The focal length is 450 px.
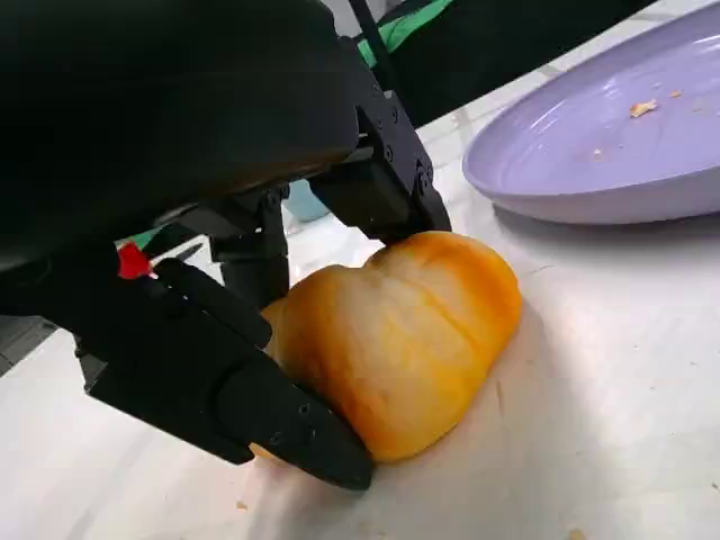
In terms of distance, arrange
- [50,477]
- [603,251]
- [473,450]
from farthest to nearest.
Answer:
1. [50,477]
2. [603,251]
3. [473,450]

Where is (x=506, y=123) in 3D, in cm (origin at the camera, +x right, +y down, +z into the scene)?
(8.0, -8.5, 25.0)

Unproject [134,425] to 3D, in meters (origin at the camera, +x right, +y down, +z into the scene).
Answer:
(-0.119, 0.080, 0.226)

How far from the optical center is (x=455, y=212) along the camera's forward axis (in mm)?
238

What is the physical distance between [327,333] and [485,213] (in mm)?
133

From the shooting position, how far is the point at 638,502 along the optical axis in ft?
0.28

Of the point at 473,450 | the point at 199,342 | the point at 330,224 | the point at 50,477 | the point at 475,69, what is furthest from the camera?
the point at 475,69

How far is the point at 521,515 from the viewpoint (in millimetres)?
93

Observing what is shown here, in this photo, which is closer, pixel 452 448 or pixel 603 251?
pixel 452 448

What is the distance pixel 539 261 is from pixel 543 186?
0.06 m

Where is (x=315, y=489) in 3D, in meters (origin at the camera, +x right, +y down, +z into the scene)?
(-0.015, 0.064, 0.129)

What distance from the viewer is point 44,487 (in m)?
0.22

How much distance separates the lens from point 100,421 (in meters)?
0.25

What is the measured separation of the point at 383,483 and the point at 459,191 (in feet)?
0.59

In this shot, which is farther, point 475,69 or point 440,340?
point 475,69

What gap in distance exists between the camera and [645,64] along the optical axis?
24.5 cm

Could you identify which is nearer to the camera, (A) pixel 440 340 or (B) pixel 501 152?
(A) pixel 440 340

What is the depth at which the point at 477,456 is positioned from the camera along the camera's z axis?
11.1 cm

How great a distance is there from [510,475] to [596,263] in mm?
79

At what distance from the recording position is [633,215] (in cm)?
13.9

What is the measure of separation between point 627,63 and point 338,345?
0.25 m

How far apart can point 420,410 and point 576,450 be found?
3.6 centimetres

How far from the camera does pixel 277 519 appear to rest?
0.13 metres
